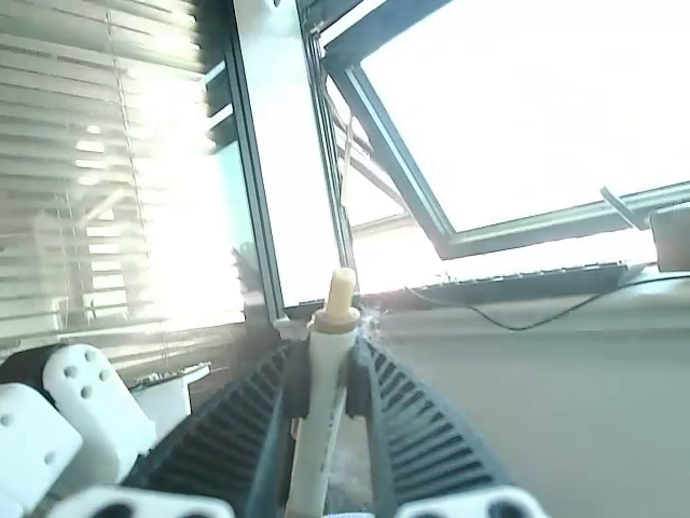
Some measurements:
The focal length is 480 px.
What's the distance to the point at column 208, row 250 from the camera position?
about 0.696 m
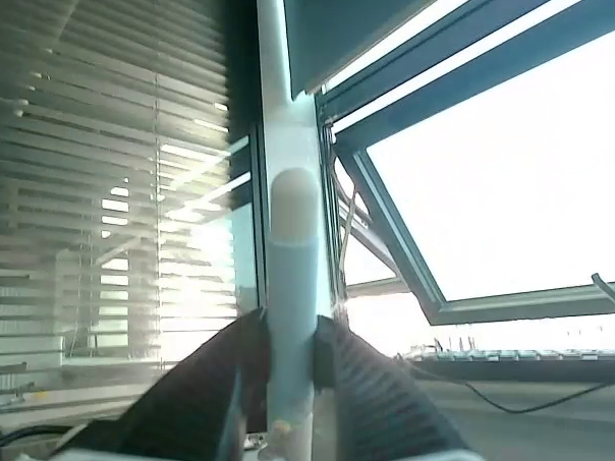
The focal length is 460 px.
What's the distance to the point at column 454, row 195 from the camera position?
about 0.795 m
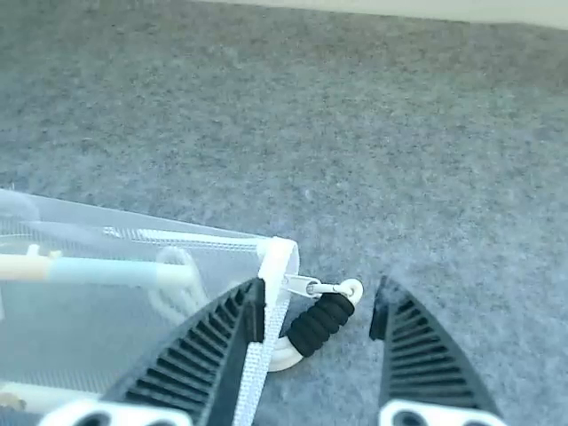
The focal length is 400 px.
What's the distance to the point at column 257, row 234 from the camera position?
about 0.232 m
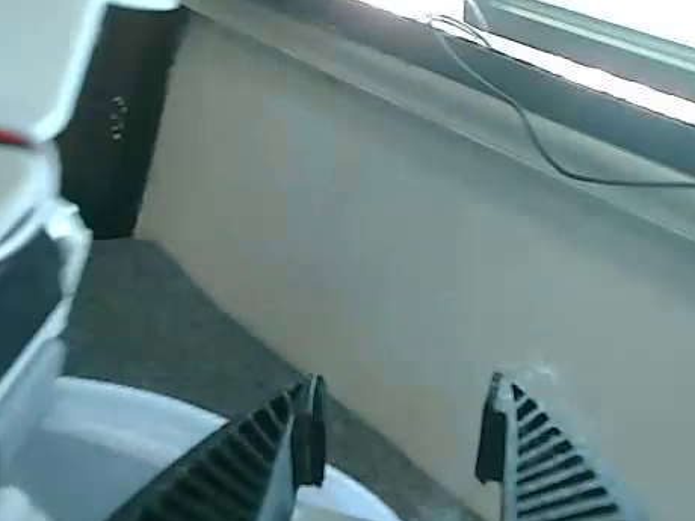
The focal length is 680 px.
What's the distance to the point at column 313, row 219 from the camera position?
about 0.548 m
